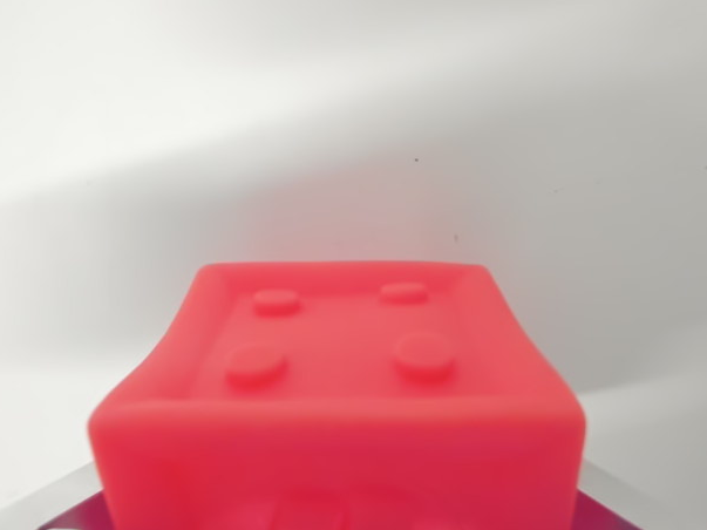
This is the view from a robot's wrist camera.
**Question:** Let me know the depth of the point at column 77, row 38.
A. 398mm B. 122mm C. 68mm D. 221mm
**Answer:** B

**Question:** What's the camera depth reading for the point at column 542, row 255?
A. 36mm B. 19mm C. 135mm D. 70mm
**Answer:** C

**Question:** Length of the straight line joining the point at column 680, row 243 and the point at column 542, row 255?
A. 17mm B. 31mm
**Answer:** B

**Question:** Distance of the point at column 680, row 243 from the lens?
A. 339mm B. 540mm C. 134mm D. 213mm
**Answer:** C

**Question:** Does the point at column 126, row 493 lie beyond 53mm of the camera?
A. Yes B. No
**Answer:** A

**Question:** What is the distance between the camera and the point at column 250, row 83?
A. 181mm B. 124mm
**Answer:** B

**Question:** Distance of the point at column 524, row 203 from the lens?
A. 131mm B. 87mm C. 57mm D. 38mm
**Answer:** A

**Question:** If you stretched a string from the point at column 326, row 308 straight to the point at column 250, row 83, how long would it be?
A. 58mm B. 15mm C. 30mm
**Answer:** A

